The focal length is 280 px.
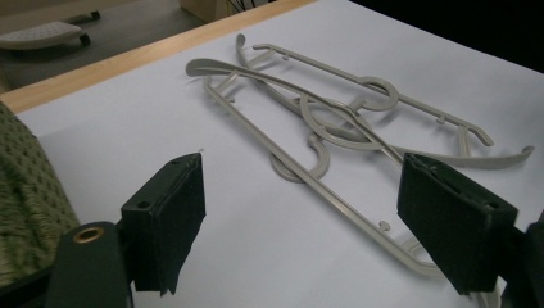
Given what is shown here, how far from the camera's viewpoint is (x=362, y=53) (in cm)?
46.5

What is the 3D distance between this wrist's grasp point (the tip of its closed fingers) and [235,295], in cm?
15.4

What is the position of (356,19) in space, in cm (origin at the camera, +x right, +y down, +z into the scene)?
(16.5, -26.6, 54.8)

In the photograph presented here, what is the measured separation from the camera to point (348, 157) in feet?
1.036

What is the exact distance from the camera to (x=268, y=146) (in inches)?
12.24

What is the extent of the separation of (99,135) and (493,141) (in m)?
0.459

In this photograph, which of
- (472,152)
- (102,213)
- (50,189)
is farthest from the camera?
(472,152)

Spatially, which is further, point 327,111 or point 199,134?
point 327,111

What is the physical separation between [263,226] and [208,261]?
57mm

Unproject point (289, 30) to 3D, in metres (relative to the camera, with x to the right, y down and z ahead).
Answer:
(0.031, -0.230, 0.514)

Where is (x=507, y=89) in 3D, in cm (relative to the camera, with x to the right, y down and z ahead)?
(34.6, -9.6, 40.6)

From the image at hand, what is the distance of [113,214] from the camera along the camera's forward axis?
0.859ft

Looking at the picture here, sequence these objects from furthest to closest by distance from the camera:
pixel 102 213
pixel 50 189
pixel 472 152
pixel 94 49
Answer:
pixel 94 49 → pixel 472 152 → pixel 102 213 → pixel 50 189

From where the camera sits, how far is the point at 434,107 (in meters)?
0.377

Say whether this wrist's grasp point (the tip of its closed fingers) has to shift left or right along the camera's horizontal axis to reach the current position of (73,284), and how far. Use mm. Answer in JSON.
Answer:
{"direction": "left", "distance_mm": 45}

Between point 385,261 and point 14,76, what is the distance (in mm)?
1866

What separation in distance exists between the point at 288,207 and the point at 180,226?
20.4 centimetres

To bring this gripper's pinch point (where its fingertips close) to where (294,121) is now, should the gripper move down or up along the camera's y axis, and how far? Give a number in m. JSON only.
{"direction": "up", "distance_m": 0.049}

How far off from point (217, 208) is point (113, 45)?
172.2cm

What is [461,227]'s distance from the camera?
0.072m

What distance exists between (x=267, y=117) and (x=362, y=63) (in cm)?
20.1

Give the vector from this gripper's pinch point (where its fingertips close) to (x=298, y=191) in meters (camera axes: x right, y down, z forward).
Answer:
(0.017, 0.031, 0.171)

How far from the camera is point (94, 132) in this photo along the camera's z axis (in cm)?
33.1

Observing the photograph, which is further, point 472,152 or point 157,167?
point 472,152

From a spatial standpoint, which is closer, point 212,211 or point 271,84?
point 212,211

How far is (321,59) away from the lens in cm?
44.9

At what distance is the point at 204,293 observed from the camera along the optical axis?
0.220 m
